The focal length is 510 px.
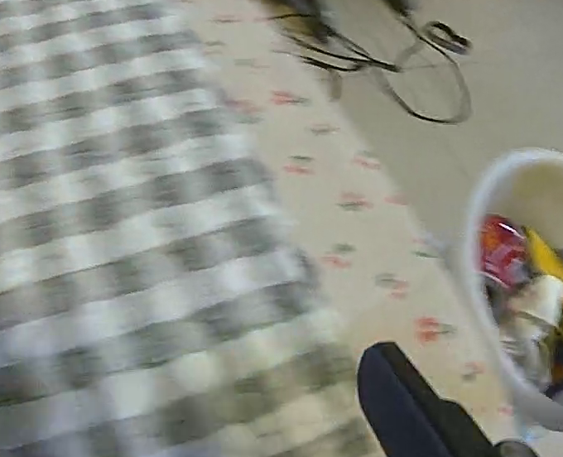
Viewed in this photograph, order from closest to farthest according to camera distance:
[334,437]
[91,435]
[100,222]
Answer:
[91,435] → [334,437] → [100,222]

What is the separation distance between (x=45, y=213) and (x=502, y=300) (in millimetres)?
278

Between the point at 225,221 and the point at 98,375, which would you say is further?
the point at 225,221

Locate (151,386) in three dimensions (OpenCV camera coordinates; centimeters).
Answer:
(-4.7, 6.1, 18.4)

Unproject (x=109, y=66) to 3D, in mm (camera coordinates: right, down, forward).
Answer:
(-92, -90, 259)

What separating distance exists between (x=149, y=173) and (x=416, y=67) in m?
0.70

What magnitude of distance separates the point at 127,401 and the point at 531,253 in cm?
30.4

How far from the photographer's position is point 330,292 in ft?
0.75

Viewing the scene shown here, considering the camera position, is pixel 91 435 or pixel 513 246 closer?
pixel 91 435

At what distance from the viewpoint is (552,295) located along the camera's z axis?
30.8 cm

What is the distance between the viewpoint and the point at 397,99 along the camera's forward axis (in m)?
0.76

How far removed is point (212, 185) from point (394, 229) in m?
0.10

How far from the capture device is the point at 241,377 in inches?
7.68

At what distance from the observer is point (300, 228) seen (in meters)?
0.24

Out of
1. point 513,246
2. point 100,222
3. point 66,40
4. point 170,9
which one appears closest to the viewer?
point 100,222

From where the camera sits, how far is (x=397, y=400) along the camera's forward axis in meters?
0.10

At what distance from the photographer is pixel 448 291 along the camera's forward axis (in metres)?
0.24

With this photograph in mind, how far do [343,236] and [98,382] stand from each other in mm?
131

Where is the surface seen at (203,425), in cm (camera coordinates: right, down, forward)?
(-2.7, 7.5, 18.2)

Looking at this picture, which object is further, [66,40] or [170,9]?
[170,9]

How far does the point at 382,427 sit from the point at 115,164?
0.18 metres

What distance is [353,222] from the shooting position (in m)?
0.25

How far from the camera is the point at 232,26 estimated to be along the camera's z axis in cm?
30.7
